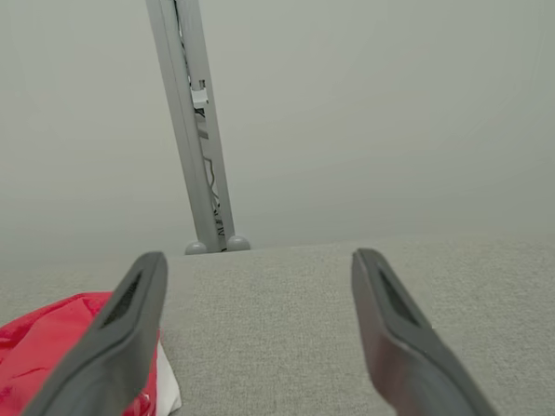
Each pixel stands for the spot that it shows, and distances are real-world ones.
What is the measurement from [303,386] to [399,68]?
509 millimetres

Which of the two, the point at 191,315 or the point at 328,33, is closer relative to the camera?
the point at 191,315

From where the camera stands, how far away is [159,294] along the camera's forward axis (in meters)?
0.093

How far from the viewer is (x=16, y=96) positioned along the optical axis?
0.657 meters

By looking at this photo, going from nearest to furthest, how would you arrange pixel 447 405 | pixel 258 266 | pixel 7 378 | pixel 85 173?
1. pixel 447 405
2. pixel 7 378
3. pixel 258 266
4. pixel 85 173

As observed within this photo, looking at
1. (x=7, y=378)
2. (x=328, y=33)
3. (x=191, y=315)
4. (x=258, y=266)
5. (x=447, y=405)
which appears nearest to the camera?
(x=447, y=405)

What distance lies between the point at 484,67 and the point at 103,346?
69.3cm

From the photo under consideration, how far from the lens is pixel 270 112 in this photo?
68.4 cm

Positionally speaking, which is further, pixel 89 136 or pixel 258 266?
pixel 89 136

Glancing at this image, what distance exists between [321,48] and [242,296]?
40.9cm

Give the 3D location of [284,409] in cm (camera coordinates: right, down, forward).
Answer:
(0.4, 11.7, 26.3)

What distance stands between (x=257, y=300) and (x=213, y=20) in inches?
16.96

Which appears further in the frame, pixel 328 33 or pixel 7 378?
pixel 328 33

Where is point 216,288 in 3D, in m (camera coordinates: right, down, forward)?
(-0.054, 0.071, 0.395)

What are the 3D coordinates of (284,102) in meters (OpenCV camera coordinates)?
(0.009, -0.153, 0.679)

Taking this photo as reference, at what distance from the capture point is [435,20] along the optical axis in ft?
2.071

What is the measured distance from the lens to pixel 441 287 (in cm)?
36.9

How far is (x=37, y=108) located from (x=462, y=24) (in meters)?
0.610

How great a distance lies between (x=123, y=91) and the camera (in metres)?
0.661

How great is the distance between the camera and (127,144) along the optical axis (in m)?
0.692

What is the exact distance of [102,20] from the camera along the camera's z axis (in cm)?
62.3

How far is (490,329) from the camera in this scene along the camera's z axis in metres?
0.314

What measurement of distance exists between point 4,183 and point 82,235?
145 mm
